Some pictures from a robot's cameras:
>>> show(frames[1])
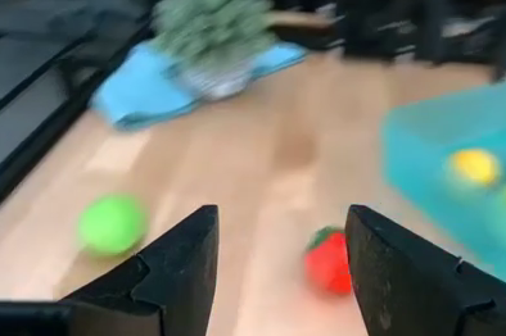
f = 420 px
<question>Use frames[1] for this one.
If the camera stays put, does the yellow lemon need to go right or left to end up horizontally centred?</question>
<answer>left</answer>
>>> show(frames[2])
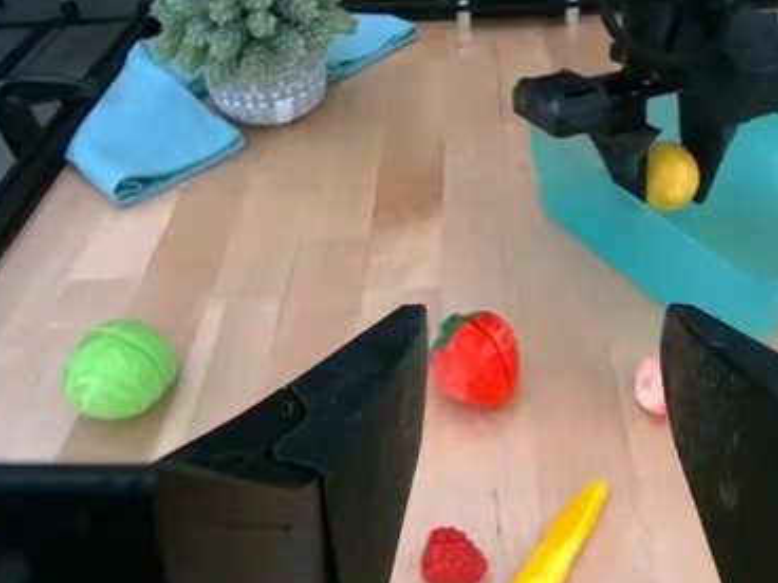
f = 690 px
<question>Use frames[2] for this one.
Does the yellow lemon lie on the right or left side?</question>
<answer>right</answer>
